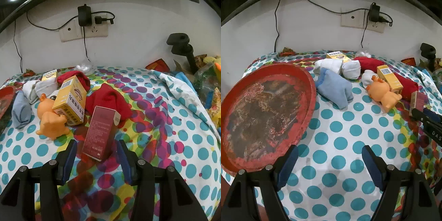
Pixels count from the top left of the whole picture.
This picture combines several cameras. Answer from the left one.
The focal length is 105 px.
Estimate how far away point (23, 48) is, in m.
0.321
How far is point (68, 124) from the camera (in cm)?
18.1
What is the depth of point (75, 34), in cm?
27.5
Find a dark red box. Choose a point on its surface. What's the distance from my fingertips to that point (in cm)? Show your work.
Where the fingertips would meet: at (98, 144), depth ~ 12.9 cm
Dark red box: at (99, 132), depth ~ 12.2 cm
Ahead = object depth - fingertip depth = 12.2 - 12.9 = -0.7 cm
Right of the fingertips ~ 0.2 cm
Down from the fingertips ~ -1.6 cm
Distance = sqrt(ahead**2 + right**2 + down**2) = sqrt((-0.7)**2 + 0.2**2 + (-1.6)**2) = 1.8 cm
